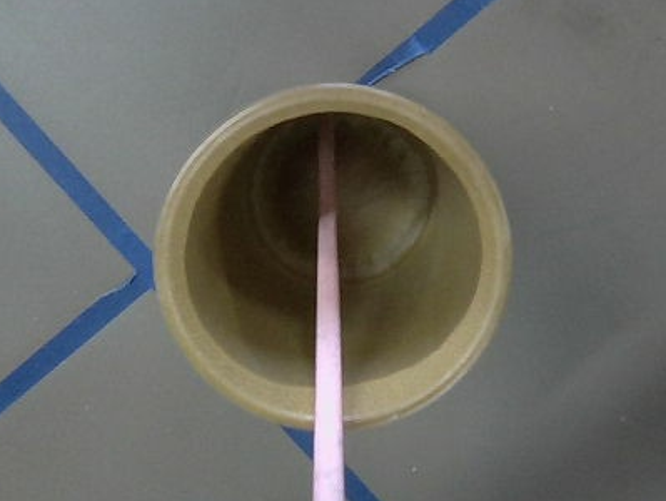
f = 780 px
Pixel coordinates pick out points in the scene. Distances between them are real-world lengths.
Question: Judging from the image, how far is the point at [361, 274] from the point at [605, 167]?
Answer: approximately 103 mm

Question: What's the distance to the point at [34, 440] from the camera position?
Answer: approximately 327 mm

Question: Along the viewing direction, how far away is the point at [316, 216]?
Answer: approximately 295 mm

